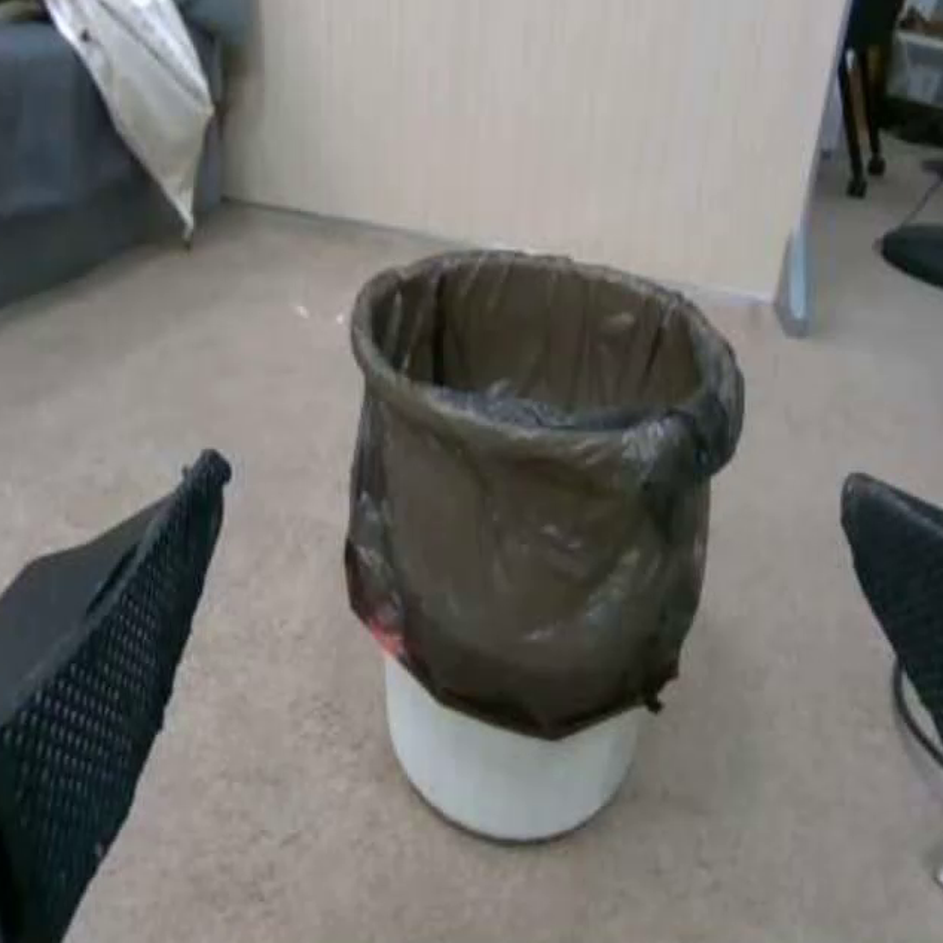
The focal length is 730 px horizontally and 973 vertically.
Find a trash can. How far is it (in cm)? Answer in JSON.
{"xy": [487, 570], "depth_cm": 40.9}
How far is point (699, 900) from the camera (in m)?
0.45
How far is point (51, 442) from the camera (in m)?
0.80
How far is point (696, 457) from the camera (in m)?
0.38
